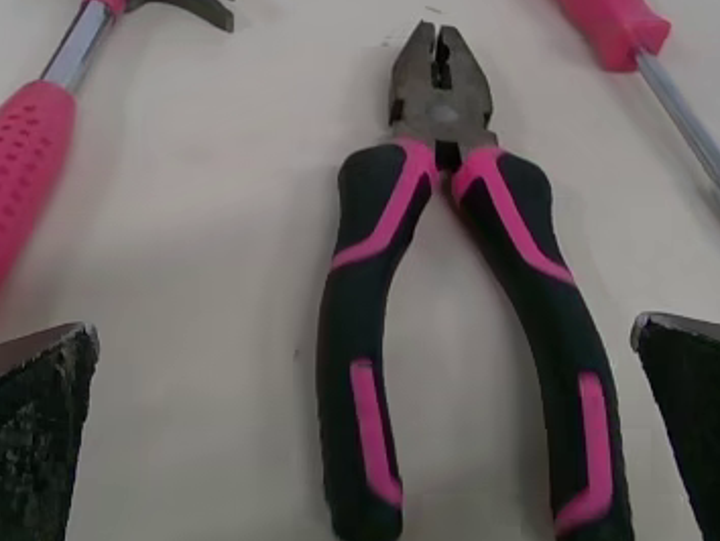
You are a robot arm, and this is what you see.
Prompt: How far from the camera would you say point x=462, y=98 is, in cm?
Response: about 21.2 cm

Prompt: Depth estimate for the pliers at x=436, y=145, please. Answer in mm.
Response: about 200 mm

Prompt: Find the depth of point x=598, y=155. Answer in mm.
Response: about 229 mm

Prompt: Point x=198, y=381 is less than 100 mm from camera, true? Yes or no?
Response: no

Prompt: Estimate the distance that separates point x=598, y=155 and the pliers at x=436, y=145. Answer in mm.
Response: about 56 mm

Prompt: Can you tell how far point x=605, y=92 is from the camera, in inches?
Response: about 9.8 in

